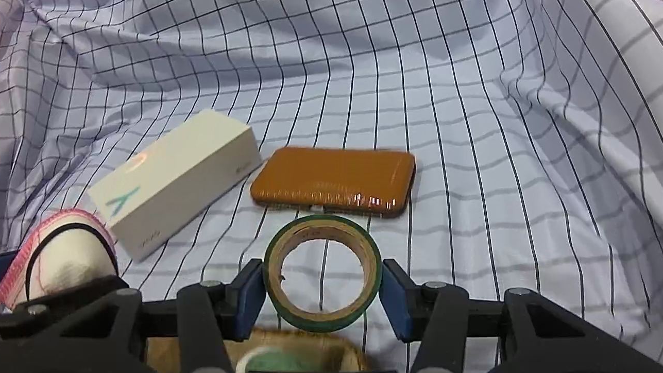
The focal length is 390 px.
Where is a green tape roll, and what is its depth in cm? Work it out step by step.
Location: (335, 229)
Endpoints: (322, 215), (322, 332)
Span in pixels = 332 - 215 = 117 px
Actual span ≈ 3.9 cm
Distance = focal length × actual span / span in pixels = 390 × 3.9 / 117 = 13.0 cm
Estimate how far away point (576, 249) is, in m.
0.246
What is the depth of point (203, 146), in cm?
38.7
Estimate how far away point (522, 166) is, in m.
0.322
